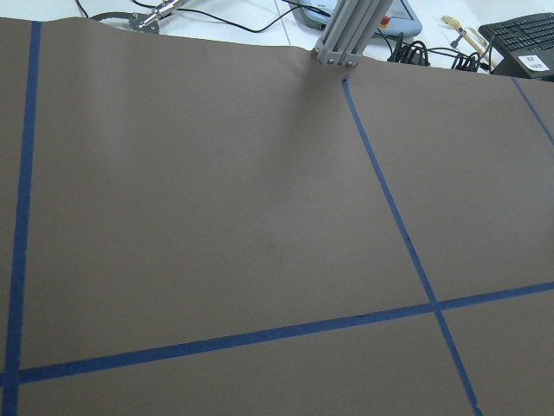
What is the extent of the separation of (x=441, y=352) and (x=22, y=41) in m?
0.57

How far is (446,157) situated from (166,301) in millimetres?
440

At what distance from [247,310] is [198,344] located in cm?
5.3

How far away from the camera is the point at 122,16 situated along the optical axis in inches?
25.80

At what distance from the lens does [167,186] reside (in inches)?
16.29

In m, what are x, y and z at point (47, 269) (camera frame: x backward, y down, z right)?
(-0.338, 0.049, -0.194)

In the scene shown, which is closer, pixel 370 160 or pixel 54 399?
pixel 54 399

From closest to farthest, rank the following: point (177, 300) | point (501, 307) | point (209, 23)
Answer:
point (177, 300), point (501, 307), point (209, 23)

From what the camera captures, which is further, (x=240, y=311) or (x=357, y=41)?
(x=357, y=41)

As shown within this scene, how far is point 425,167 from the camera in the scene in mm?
556

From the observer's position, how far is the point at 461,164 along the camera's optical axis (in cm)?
58.7

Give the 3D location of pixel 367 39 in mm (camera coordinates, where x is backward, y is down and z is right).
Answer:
(-574, -244, 128)

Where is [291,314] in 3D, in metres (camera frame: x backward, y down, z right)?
(-0.387, 0.100, 0.013)

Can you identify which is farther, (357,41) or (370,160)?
(357,41)

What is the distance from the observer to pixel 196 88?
0.49 metres

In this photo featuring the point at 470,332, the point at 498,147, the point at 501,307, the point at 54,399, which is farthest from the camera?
the point at 498,147

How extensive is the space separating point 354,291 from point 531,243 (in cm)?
29.8

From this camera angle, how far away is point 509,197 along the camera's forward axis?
1.915ft

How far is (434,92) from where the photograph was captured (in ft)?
2.16

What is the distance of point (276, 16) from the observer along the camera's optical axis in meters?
0.81

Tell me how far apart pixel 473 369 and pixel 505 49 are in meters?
0.91

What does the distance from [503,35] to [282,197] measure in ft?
3.13

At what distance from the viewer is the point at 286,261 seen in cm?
41.4
